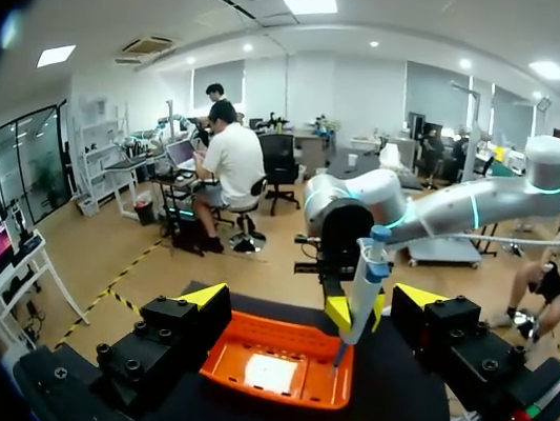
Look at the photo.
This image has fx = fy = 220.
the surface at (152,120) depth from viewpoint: 4.42m
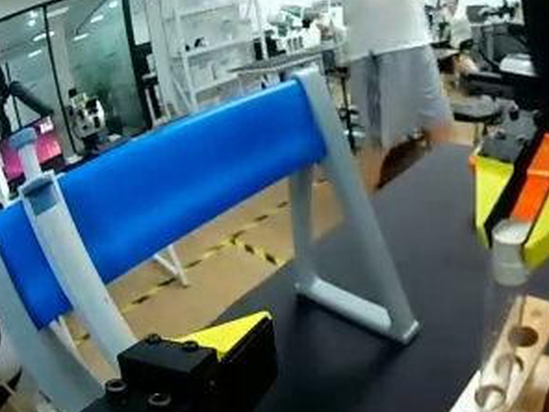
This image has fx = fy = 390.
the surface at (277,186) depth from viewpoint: 2.77m
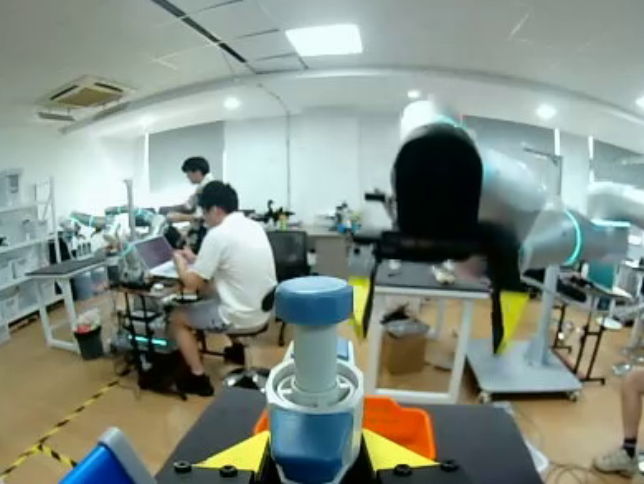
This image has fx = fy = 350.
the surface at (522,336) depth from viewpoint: 2.92m
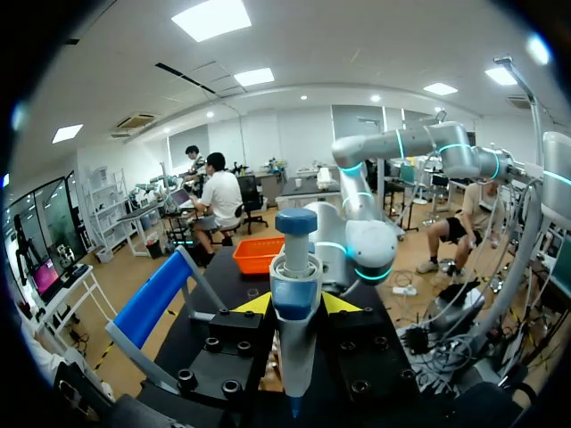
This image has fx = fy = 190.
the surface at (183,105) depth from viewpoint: 2.86m
